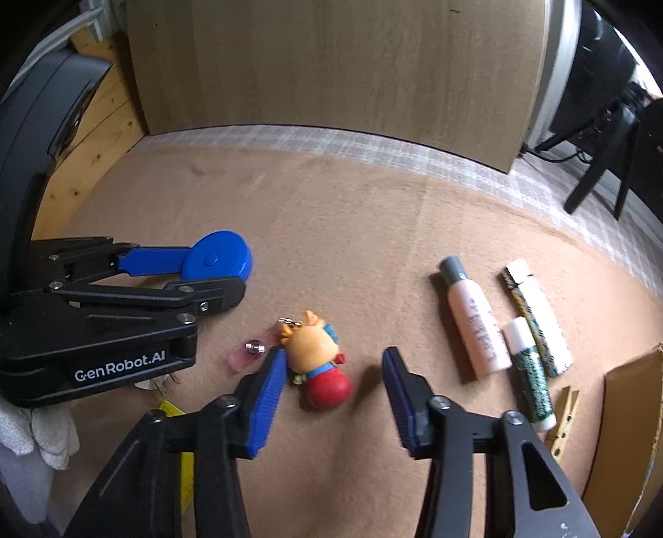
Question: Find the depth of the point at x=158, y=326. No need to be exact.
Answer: 7 centimeters

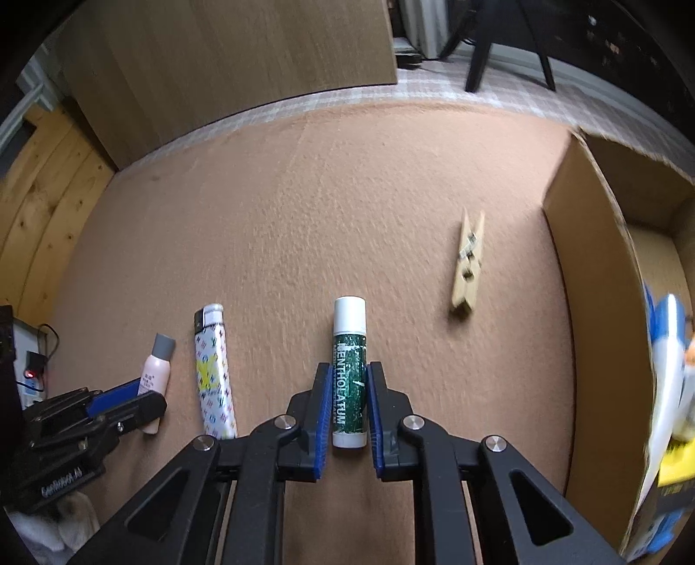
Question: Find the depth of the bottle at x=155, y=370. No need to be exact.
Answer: 14 centimeters

